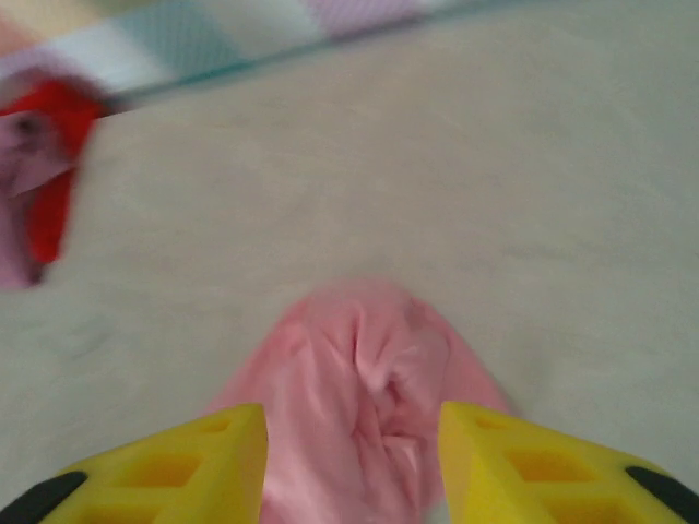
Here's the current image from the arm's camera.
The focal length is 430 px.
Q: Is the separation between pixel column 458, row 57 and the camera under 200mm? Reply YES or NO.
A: NO
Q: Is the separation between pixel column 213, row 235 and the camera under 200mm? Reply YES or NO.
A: NO
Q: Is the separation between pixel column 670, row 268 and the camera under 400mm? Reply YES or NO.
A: YES
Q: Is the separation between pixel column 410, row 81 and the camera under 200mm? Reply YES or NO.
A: NO
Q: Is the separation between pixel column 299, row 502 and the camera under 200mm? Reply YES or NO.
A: NO
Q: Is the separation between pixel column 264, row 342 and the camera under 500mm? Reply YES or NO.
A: YES
